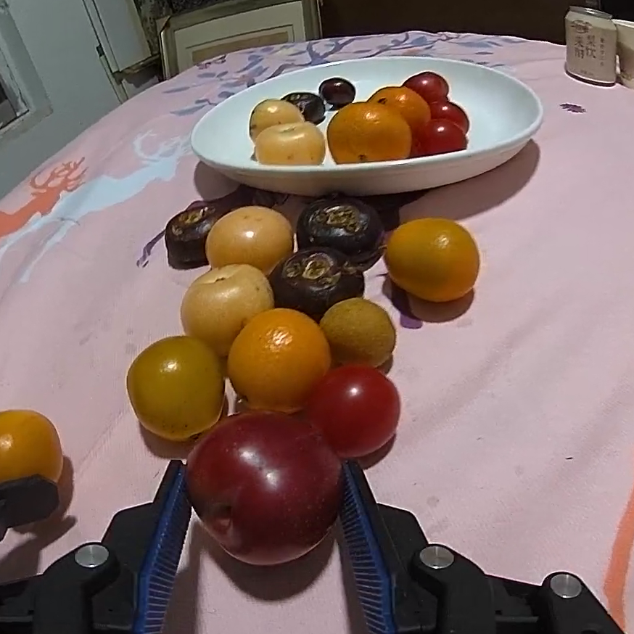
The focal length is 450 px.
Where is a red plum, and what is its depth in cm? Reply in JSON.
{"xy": [263, 484], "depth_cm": 10.0}
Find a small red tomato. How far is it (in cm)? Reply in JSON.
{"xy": [353, 410], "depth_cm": 13.3}
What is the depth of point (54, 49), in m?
1.105
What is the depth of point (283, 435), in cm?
10.8
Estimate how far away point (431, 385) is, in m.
0.156
